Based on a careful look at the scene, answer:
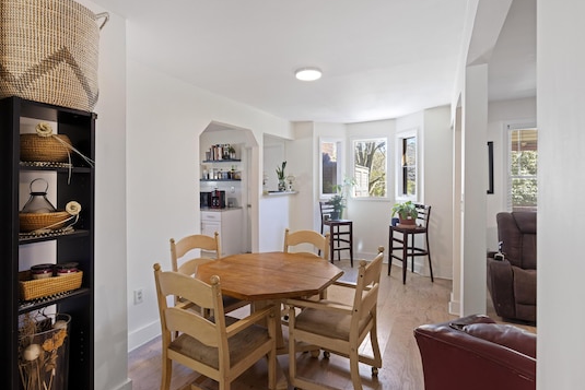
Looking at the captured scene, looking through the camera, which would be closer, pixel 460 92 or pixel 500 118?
pixel 460 92

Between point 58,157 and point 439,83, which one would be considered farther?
point 439,83

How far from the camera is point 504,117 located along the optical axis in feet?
13.9

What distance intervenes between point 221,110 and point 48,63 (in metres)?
2.57

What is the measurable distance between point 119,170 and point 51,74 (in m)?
0.75

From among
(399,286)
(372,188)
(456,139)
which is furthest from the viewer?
(372,188)

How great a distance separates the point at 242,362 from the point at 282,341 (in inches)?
29.6

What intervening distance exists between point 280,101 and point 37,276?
129 inches

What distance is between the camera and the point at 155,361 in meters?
2.45

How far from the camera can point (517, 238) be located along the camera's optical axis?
3.36 meters

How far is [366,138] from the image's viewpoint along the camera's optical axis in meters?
5.69

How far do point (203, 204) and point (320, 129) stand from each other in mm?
2456

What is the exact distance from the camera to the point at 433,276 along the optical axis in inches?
179

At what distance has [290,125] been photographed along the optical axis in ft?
18.4

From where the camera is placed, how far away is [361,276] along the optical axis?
1.81 m

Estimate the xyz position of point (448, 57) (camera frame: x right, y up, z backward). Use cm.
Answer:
(126, 111, -269)

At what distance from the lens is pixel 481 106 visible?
2171mm

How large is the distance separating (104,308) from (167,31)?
5.86ft

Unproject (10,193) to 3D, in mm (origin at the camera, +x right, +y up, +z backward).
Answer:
(-1067, 4, -1204)

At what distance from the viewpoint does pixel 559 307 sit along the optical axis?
51 cm

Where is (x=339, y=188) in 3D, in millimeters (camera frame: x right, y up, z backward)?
(796, 115, -5656)

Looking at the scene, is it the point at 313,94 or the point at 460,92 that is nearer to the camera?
the point at 460,92

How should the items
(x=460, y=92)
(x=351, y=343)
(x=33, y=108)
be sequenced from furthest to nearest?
1. (x=460, y=92)
2. (x=351, y=343)
3. (x=33, y=108)
